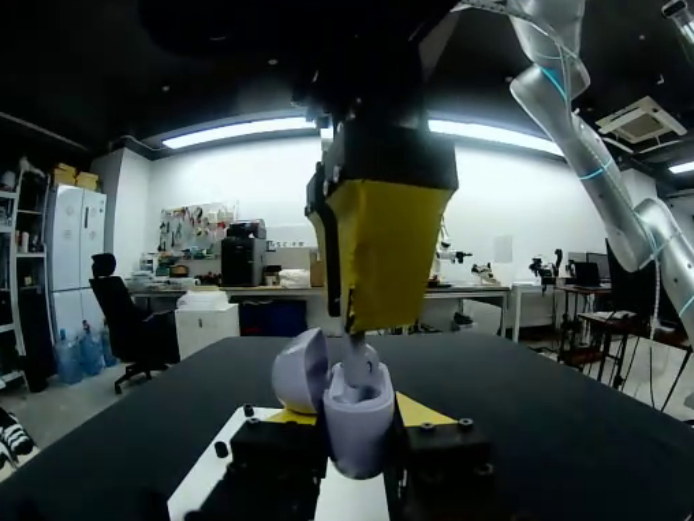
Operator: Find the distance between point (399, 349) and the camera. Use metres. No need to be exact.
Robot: 0.6 m.
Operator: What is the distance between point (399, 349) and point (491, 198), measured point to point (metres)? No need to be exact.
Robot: 3.1 m.
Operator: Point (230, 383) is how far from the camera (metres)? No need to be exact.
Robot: 0.4 m.
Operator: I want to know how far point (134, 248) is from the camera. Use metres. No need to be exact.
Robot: 3.0 m.
